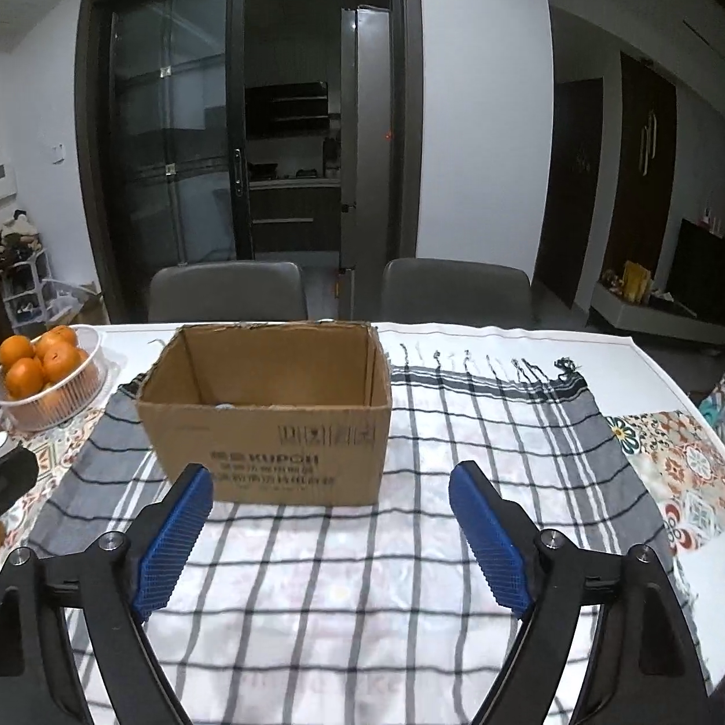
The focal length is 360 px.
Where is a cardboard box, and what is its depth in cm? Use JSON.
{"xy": [267, 430], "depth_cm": 29.9}
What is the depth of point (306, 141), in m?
3.016
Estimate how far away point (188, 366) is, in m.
0.425
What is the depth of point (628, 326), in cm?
188.8
